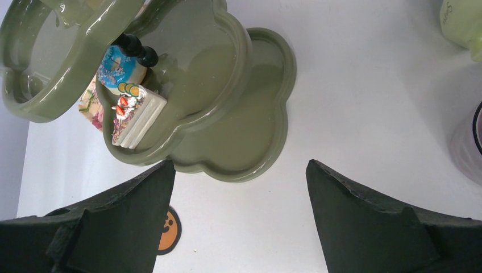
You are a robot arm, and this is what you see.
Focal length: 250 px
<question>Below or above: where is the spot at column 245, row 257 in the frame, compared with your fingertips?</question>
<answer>below</answer>
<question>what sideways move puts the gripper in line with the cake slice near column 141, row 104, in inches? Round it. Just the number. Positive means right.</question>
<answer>-4</answer>
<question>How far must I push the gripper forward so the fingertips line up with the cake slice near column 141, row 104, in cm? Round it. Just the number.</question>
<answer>11</answer>
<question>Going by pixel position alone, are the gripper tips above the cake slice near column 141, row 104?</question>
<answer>no</answer>
